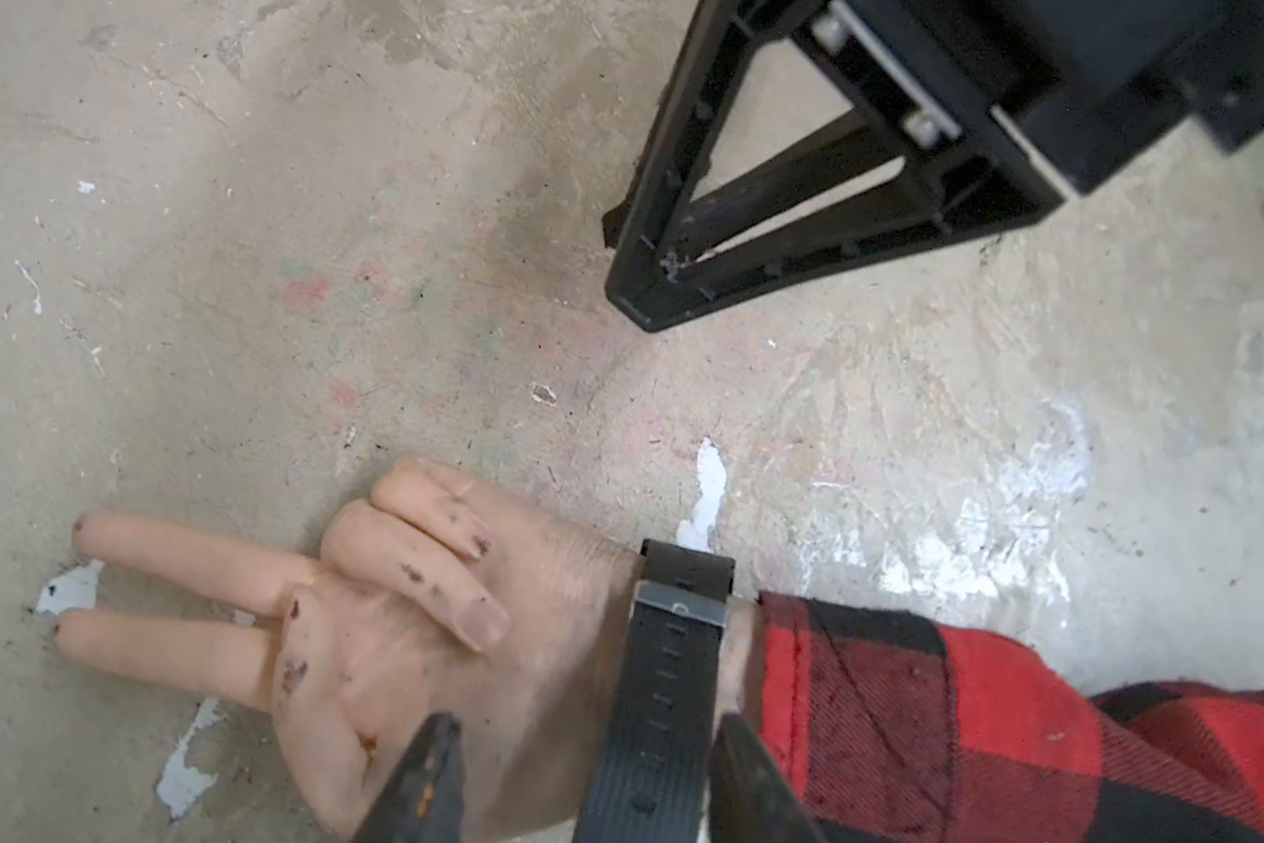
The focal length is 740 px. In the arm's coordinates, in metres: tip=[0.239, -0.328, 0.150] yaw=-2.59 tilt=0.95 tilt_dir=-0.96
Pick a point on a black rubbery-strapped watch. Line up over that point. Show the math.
Black rubbery-strapped watch: pixel (639, 820)
Where the gripper would land: (616, 756)
Offset right in the picture ≈ 0.004 m
Offset up in the picture ≈ -0.009 m
Picture right, in the arm's axes = (cos(yaw), sin(yaw)) = (cos(-2.59), sin(-2.59)) = (-0.852, -0.524)
Picture up, in the arm's axes = (-sin(yaw), cos(yaw)) = (0.524, -0.852)
Move = offset right × picture right + offset up × picture up = 0.004 × (-0.852, -0.524) + (-0.009) × (0.524, -0.852) = (-0.008, 0.006) m
Target = tip + move = (0.239, -0.328) + (-0.008, 0.006) = (0.231, -0.322) m
Length of the move = √((-0.008)² + 0.006²) = 0.010 m
Lined up before moving (within 0.02 m)? 0.010 < 0.02, so yes
